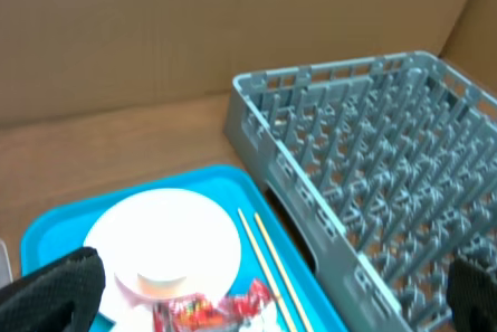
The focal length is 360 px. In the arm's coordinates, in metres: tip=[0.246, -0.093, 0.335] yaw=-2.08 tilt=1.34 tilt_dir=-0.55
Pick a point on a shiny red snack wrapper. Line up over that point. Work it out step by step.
Shiny red snack wrapper: pixel (190, 316)
Going straight down, the gripper lands: below the image
Gap right in the image ≈ -0.035 m
Gap up in the image ≈ 0.116 m
Image right, in the arm's axes = (cos(yaw), sin(yaw)) = (cos(-2.08), sin(-2.08)) = (-0.487, -0.873)
Image up, in the arm's axes = (-sin(yaw), cos(yaw)) = (0.873, -0.487)
Move = gap right * image right + gap up * image up = -0.035 * (-0.487, -0.873) + 0.116 * (0.873, -0.487) = (0.118, -0.026) m
New position = tip + move = (0.246, -0.093) + (0.118, -0.026) = (0.364, -0.119) m
Length of the move = sqrt(0.118^2 + (-0.026)^2) = 0.121 m
Already lined up (within 0.02 m)? 0.121 >= 0.02, so no
